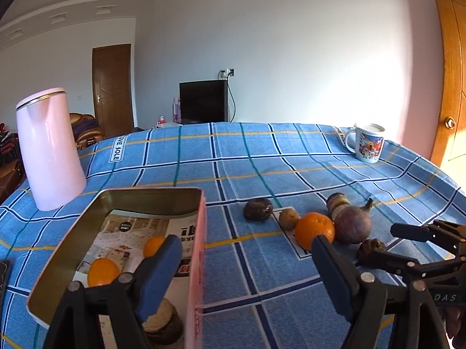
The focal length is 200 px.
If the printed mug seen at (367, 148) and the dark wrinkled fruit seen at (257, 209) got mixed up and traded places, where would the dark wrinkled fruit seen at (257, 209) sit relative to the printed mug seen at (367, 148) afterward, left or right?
right
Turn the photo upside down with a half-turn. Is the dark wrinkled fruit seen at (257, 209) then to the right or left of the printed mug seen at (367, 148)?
right
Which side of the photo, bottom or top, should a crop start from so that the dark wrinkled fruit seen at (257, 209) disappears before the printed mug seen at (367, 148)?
bottom
